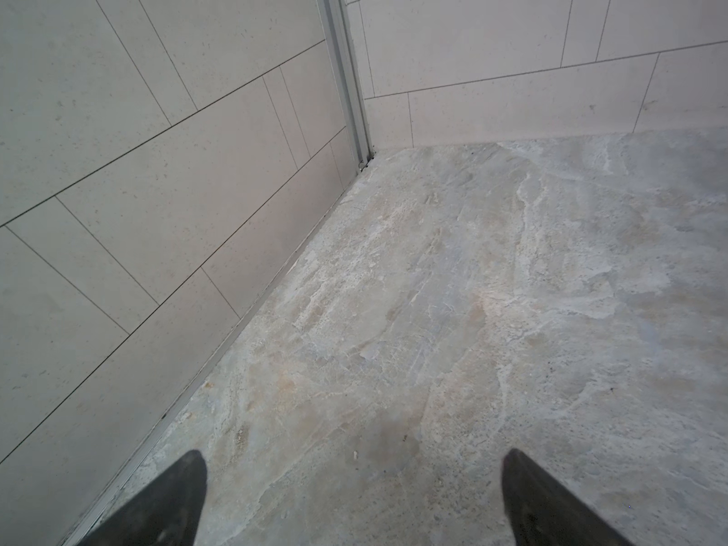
Input: What's the depth to the metal corner post at 349,80?
A: 52.8 centimeters
B: 33.3 centimeters
Output: A
Input: If you measured from the camera, how much farther would the surface at 670,155 be than the surface at 511,525?
A: 8.0 centimeters
B: 51.0 centimeters
C: 27.5 centimeters
D: 14.9 centimeters
Output: C
Input: The surface at 19,104 closer than 50 centimeters to the lens?
A: No
B: Yes
Output: B
Input: Could you check if the surface at 561,44 is closer to the camera than 30 centimeters?
A: Yes
B: No
Output: B
Input: In this picture, how far from the camera is the surface at 164,437?
A: 118.6 centimeters
B: 24.5 centimeters
C: 70.1 centimeters
D: 41.5 centimeters
Output: B
Input: Along the viewing direction, how far away is the surface at 122,134?
A: 89.2 centimeters
B: 49.3 centimeters
C: 161.2 centimeters
D: 27.3 centimeters
Output: D
Input: Report the depth value at the surface at 233,215.
A: 278.8 centimeters
B: 73.8 centimeters
C: 143.4 centimeters
D: 37.9 centimeters
Output: D
